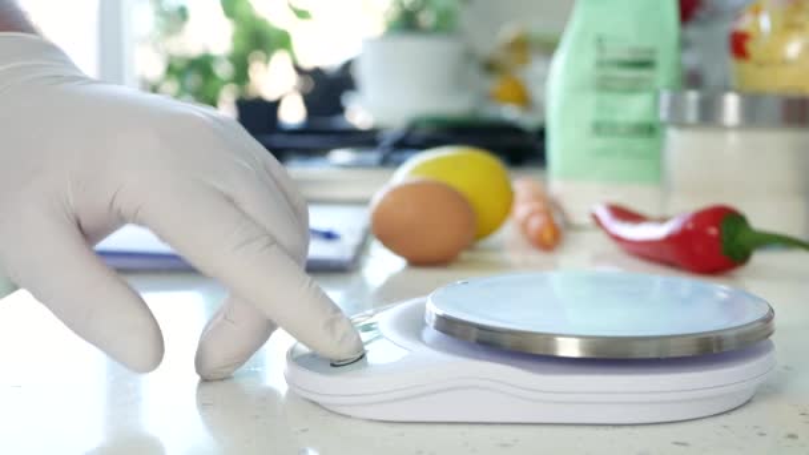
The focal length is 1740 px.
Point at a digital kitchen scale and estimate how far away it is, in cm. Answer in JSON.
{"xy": [550, 351], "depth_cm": 64.8}
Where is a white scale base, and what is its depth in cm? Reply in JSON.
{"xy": [518, 379], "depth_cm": 64.3}
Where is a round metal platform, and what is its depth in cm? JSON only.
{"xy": [600, 314], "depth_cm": 68.6}
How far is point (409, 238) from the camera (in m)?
0.983
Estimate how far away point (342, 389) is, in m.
0.653
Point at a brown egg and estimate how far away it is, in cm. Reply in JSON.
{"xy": [423, 221], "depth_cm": 97.6}
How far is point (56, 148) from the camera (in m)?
0.683
